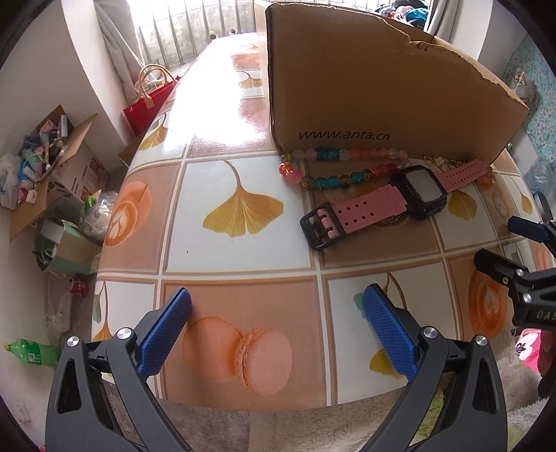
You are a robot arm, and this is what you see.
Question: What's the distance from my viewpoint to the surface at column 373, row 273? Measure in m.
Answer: 0.118 m

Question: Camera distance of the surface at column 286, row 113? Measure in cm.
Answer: 12.5 cm

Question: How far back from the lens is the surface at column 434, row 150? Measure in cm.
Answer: 15.8 cm

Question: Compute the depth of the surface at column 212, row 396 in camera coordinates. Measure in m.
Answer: 0.087 m

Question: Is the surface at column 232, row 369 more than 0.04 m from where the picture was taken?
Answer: yes

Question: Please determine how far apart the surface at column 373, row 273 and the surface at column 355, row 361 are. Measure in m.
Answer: 0.053 m

